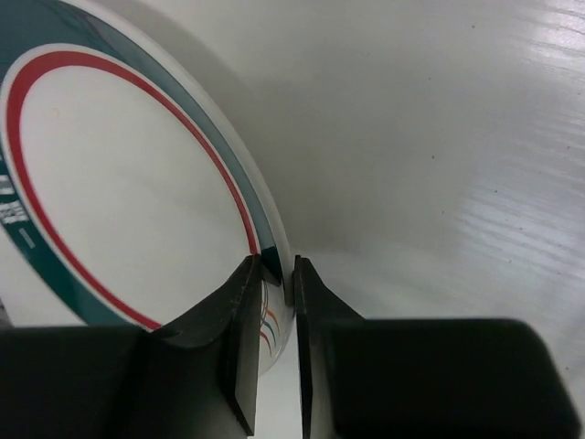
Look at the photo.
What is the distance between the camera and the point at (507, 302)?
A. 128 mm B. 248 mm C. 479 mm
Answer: A
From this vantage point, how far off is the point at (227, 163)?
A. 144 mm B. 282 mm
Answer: A
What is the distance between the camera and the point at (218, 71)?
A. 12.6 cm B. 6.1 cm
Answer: A
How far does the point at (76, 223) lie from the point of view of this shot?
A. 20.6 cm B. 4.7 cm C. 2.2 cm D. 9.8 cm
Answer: A
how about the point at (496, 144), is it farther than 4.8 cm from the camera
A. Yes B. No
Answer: A
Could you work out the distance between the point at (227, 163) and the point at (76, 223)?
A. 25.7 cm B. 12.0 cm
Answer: B
